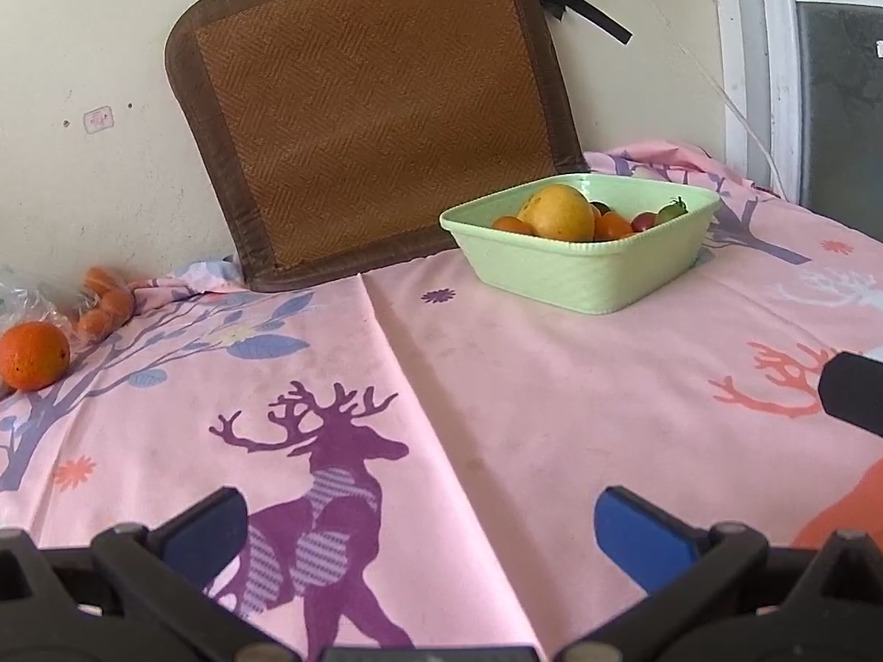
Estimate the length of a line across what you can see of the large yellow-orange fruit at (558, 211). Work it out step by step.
True size ≈ 5.3 cm
Opposite edges: (522, 206), (594, 217)
Size in the image = √((594 − 522)² + (217 − 206)²) = 73 px
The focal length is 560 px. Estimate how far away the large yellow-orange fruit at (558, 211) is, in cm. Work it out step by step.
Depth = focal length × true size ÷ size in the image = 560 × 5.3 ÷ 73 = 40.7 cm
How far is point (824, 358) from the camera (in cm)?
26.0
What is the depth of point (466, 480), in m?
0.240
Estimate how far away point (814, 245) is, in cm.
38.4
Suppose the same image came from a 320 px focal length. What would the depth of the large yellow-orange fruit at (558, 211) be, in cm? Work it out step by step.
Depth = focal length × true size ÷ size in the image = 320 × 5.3 ÷ 73 = 23.2 cm
